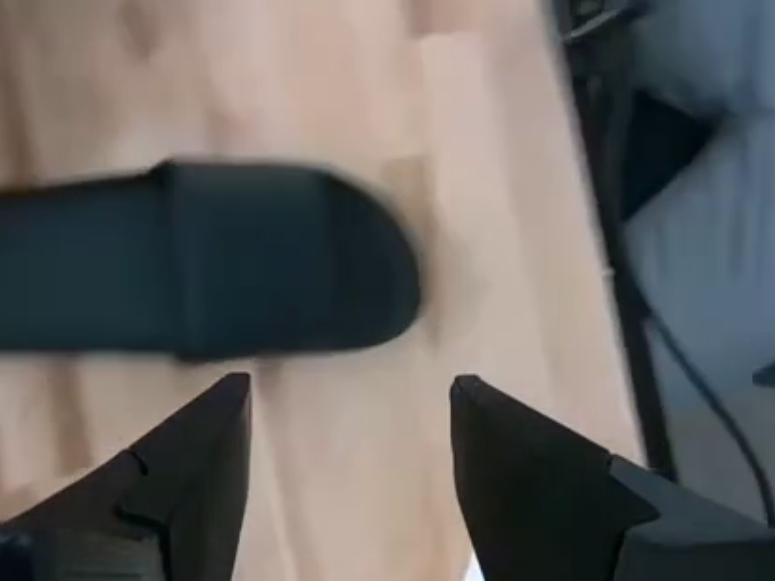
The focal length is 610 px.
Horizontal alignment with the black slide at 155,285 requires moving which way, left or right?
left

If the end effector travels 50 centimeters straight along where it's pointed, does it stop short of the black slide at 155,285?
no

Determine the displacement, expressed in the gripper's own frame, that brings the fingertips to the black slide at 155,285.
left 8.4 centimeters; down 4.1 centimeters; forward 18.9 centimeters

